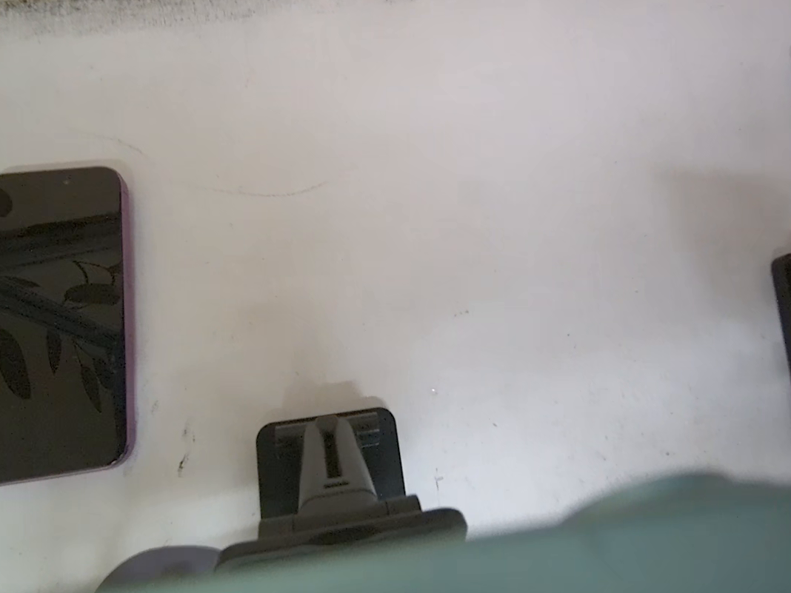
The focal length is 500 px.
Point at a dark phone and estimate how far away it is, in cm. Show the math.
Location: (47, 414)
Edge pixels: (47, 170), (47, 476)
Apparent span = 476 - 170 = 306 px
Real span ≈ 14.6 cm
Depth = focal length × real span / apparent span = 500 × 14.6 / 306 = 23.9 cm
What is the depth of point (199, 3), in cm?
31.1
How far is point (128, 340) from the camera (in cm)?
24.8
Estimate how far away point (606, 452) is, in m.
0.268
